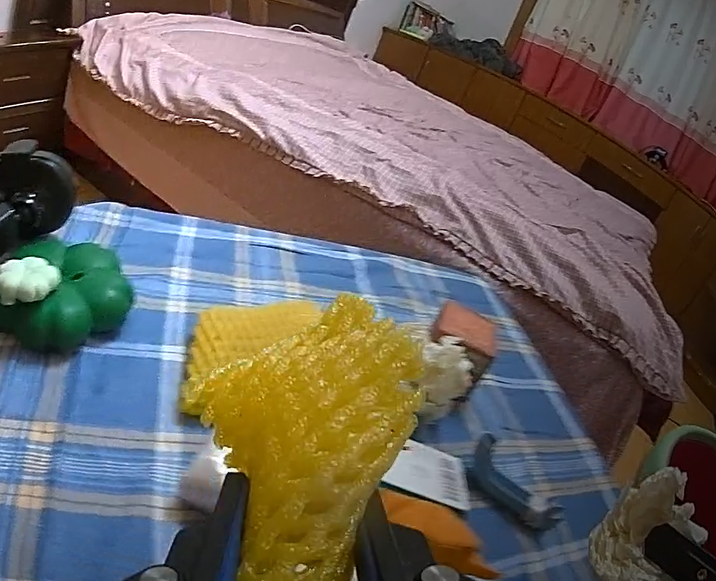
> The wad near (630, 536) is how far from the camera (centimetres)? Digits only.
18.2
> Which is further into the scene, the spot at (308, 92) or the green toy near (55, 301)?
spot at (308, 92)
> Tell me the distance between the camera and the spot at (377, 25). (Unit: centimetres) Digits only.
317.7
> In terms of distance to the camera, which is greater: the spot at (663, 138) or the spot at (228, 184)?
spot at (663, 138)
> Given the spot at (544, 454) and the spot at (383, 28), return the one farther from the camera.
spot at (383, 28)
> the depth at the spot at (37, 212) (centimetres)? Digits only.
27.4
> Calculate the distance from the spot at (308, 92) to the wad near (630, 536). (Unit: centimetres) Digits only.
147.3
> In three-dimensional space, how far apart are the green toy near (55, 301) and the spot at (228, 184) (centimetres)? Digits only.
90.3
